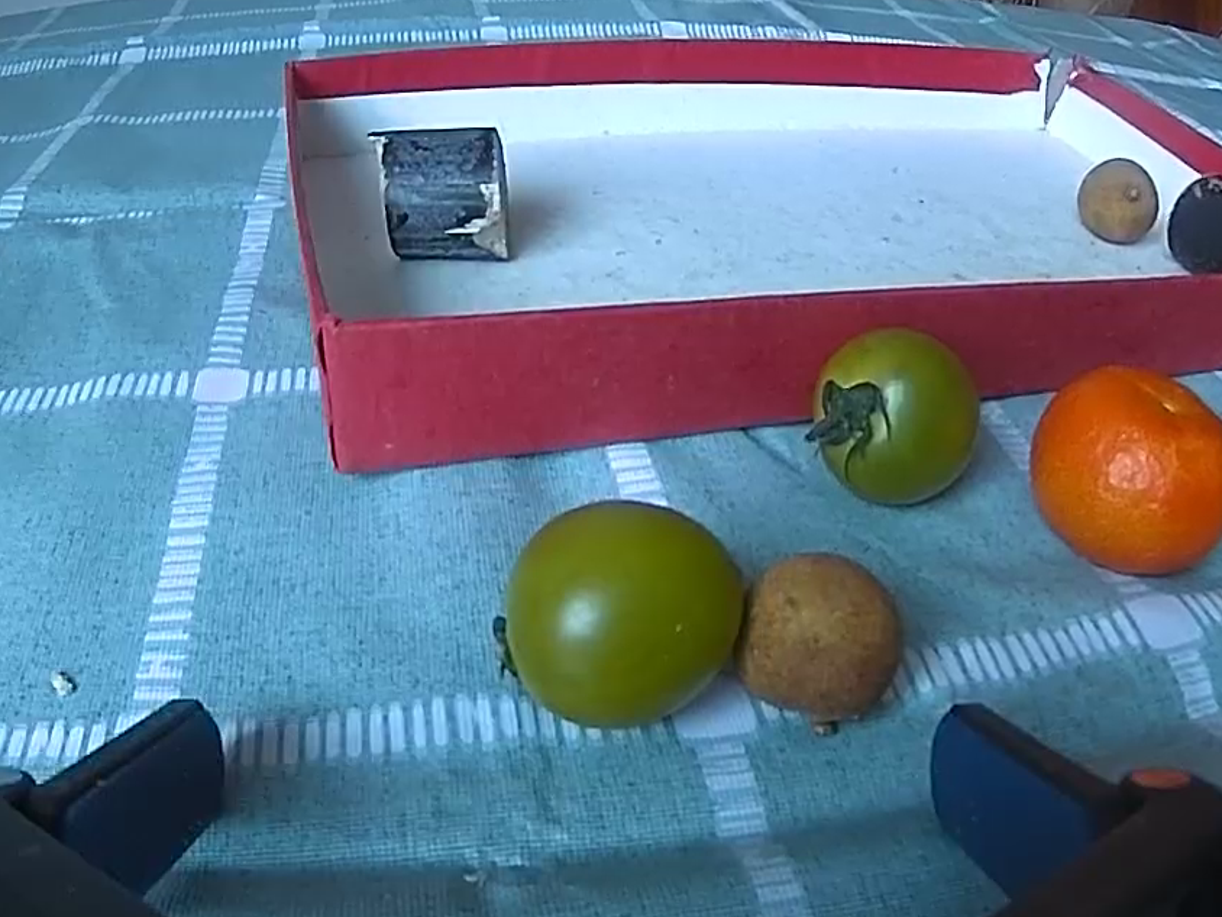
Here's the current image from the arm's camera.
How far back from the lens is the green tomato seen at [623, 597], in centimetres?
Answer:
Approximately 15.1 centimetres.
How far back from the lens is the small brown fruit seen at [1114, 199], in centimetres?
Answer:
Approximately 32.2 centimetres.
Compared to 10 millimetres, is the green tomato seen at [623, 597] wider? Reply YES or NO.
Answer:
YES
